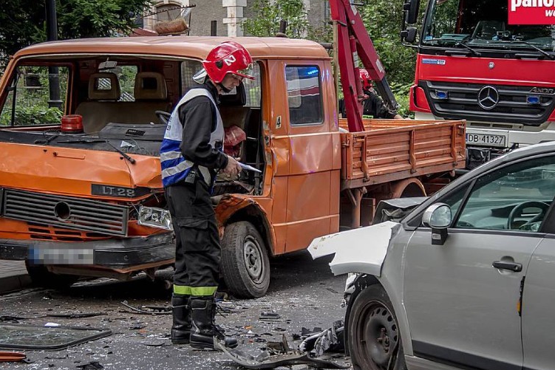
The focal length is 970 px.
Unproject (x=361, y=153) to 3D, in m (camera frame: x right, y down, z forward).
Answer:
(0.84, -0.31, 9.61)

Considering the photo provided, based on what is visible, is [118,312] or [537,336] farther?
[118,312]

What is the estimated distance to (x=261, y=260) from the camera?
8.67 meters

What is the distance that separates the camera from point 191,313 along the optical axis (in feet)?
21.9

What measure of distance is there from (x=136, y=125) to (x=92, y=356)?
2571 mm

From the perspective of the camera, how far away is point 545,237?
460 centimetres

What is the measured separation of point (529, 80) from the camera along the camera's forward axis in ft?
42.7

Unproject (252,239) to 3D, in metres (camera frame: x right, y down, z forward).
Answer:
(-0.22, 0.49, 8.62)

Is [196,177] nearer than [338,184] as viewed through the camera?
Yes

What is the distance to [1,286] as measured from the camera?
349 inches

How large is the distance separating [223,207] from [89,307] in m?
1.41

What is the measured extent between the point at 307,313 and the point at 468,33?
692 cm

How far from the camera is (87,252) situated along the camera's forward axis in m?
7.64

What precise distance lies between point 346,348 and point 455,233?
127cm

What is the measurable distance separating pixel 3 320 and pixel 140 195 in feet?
4.69

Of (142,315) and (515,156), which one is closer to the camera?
(515,156)

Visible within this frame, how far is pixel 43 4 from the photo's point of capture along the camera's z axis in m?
16.2

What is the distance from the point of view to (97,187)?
25.1ft

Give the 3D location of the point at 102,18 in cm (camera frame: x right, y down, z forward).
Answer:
(-283, -269, 1574)

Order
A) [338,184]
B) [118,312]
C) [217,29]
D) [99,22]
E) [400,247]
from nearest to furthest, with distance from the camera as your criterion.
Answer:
[400,247]
[118,312]
[338,184]
[99,22]
[217,29]

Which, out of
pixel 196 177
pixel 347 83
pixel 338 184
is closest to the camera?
pixel 196 177

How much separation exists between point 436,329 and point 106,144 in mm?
3892

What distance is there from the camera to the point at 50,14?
38.3 ft
